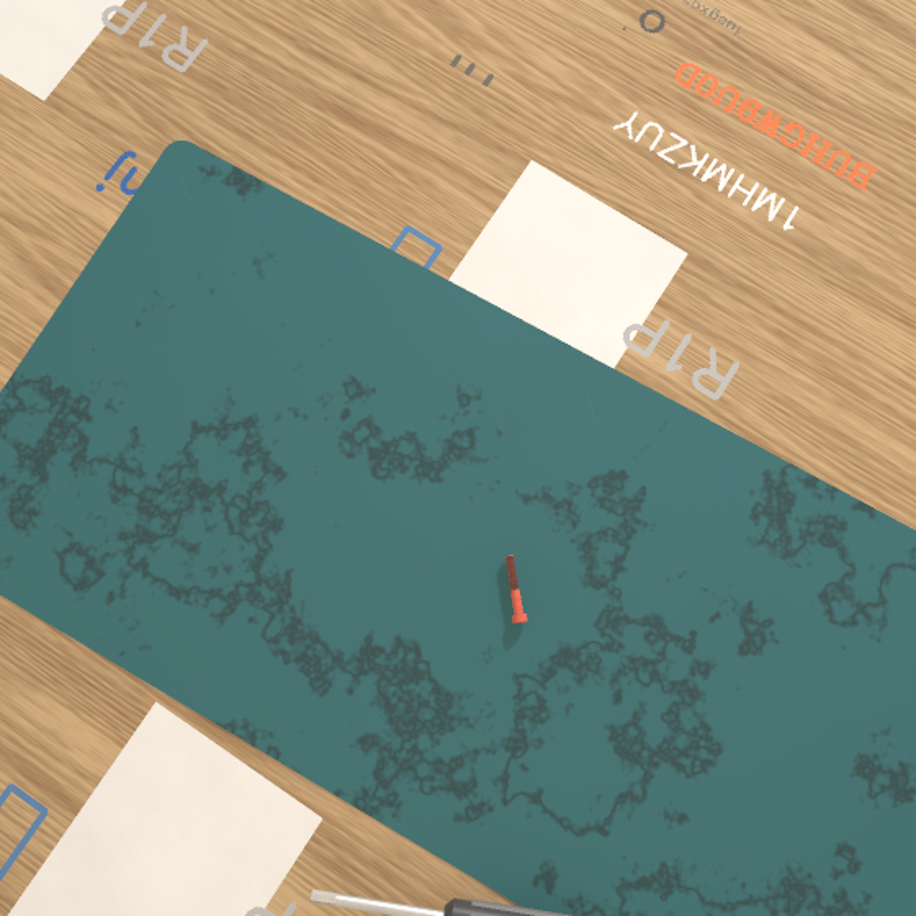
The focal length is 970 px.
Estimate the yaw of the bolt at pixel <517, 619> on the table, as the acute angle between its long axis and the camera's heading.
10 degrees.
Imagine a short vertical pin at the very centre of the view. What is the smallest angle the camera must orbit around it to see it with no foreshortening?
79 degrees.
